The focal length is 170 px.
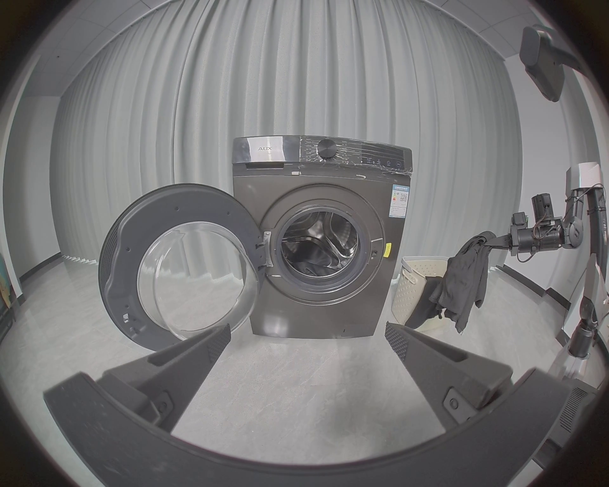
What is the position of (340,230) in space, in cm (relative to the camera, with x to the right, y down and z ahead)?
(14.1, -4.9, 62.7)

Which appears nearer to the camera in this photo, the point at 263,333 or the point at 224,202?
the point at 224,202

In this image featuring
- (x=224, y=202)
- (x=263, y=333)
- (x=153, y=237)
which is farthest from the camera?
(x=263, y=333)

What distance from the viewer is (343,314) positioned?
66.8 cm

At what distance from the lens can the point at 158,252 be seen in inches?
10.74

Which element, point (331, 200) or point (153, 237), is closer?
point (153, 237)

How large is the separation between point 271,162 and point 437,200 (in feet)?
4.33

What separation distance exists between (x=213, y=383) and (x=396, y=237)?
905 millimetres

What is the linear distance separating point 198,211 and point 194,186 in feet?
0.19

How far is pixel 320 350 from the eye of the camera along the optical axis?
2.217 ft

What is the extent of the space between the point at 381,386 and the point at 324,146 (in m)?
0.90

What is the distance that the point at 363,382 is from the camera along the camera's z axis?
0.51 metres

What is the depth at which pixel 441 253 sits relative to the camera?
4.016 ft

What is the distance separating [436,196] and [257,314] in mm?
1488

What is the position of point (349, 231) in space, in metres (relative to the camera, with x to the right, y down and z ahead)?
(0.172, -0.042, 0.612)

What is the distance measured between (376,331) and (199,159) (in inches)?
59.25

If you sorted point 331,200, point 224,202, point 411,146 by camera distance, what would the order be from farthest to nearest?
point 411,146 → point 331,200 → point 224,202

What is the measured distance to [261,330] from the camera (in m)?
0.71

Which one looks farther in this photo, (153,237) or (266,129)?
(266,129)

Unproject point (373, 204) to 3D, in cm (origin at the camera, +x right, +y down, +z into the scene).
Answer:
(23.1, -12.7, 51.3)

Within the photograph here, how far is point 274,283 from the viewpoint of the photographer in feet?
2.05

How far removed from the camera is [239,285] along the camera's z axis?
45.4 centimetres

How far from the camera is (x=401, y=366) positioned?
0.56 meters
